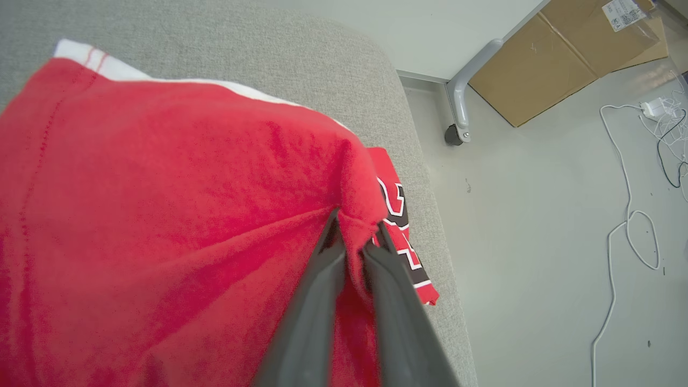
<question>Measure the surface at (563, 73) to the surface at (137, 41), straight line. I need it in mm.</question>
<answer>990 millimetres.</answer>
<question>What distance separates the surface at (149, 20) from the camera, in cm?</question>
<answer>19.8 centimetres.</answer>
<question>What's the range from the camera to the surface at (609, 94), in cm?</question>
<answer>135.9 centimetres.</answer>
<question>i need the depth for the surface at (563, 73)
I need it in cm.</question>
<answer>74.4 centimetres.</answer>
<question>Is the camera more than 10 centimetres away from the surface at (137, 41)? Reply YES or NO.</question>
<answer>YES.</answer>
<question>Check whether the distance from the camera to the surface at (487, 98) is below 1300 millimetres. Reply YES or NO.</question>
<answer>YES.</answer>
